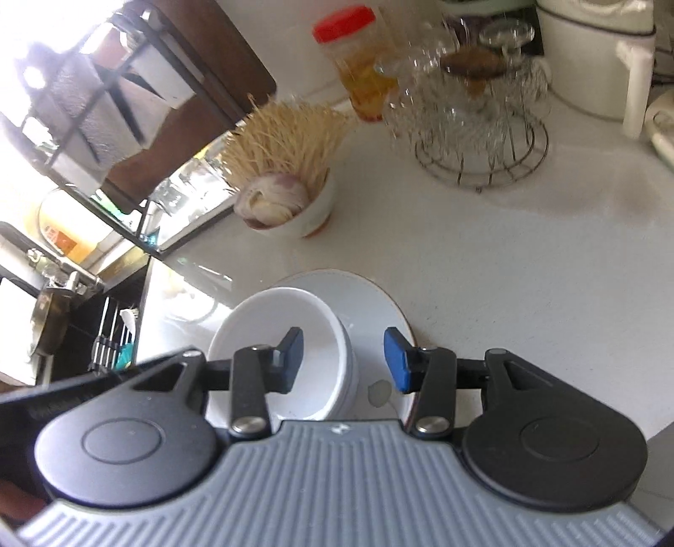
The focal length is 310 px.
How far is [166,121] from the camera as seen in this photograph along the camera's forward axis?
377 mm

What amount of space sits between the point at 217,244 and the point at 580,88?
1.817 ft

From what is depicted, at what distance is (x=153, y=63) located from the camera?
0.267m

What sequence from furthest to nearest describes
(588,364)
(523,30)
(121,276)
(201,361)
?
(121,276), (523,30), (588,364), (201,361)

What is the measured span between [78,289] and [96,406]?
2.802 ft

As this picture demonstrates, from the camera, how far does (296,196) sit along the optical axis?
0.292m

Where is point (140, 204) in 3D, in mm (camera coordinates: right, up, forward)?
(-391, 104, 513)

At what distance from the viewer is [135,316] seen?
570mm

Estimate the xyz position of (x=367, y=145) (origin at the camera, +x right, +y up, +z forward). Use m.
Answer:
(0.037, 0.157, 0.415)

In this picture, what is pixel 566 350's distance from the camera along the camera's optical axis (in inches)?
7.48

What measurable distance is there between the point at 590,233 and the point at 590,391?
143 millimetres

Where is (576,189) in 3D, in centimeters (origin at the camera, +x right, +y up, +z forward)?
(24.0, 7.0, 24.6)

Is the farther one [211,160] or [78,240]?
[78,240]

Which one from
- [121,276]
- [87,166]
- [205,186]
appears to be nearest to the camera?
[87,166]

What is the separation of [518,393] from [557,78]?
417 millimetres

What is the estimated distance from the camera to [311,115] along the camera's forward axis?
32.6cm

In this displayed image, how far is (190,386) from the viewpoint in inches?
2.70

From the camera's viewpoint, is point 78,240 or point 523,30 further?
point 78,240

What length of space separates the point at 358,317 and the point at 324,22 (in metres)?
0.393

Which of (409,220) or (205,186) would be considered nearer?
(409,220)

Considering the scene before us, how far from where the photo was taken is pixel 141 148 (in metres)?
0.363

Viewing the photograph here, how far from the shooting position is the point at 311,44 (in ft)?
1.333

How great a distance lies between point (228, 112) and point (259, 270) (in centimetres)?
23.5
